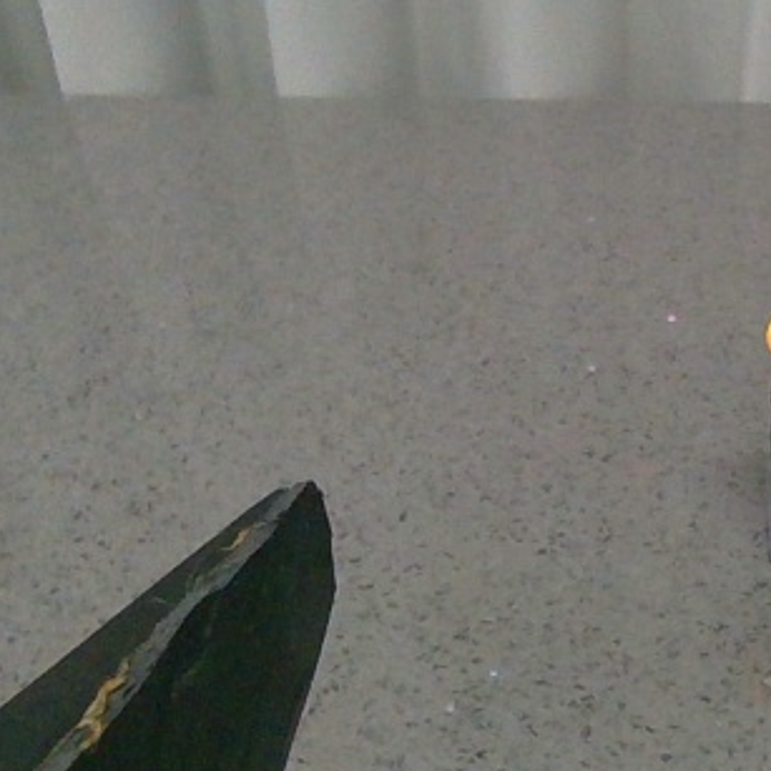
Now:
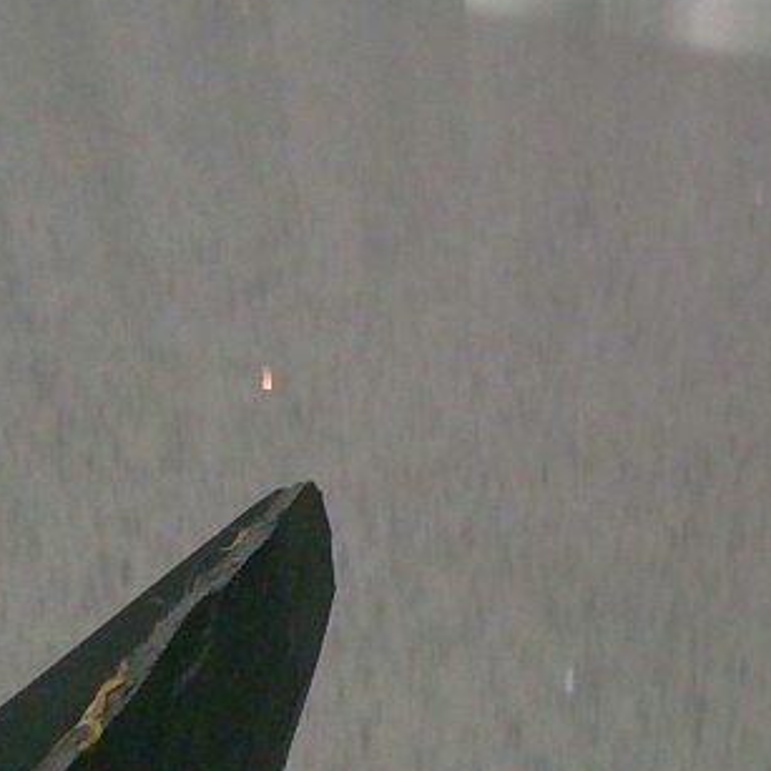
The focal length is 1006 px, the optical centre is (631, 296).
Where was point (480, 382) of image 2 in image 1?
[328, 440]
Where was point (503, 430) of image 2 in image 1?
[356, 481]
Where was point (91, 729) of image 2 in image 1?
on the gripper
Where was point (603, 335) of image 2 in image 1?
[450, 373]
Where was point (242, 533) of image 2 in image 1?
on the gripper
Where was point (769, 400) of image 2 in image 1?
[623, 405]
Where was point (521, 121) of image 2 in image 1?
[346, 190]
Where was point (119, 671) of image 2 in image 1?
on the gripper
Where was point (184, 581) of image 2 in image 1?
on the gripper
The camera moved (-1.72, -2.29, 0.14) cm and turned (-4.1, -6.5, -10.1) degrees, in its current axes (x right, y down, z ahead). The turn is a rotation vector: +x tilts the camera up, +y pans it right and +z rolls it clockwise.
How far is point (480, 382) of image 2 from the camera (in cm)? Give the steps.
Same point in image 1: (328, 440)
Lens distortion: small
Corrected for the turn = (328, 440) rotated by (4.1, 6.5, 10.1) degrees = (436, 321)
Parallax in y = 321 - 382 = -61 px
Pixels from centre = 321 - 296 = 25 px
Depth = (focal length × move down - pixels from centre × move ahead) / parallax = (1006 × (-2.29) - 25 × 0.14) / (-61) = (-2303.74 - 3.5) / (-61) = -2307.24 / (-61) = 37.8 cm
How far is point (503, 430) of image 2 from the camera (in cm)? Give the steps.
Same point in image 1: (356, 481)
Lens distortion: small
Corrected for the turn = (356, 481) rotated by (4.1, 6.5, 10.1) degrees = (456, 365)
Parallax in y = 365 - 430 = -65 px
Pixels from centre = 365 - 296 = 69 px
Depth = (focal length × move down - pixels from centre × move ahead) / parallax = (1006 × (-2.29) - 69 × 0.14) / (-65) = (-2303.74 - 9.66) / (-65) = -2313.4 / (-65) = 35.6 cm
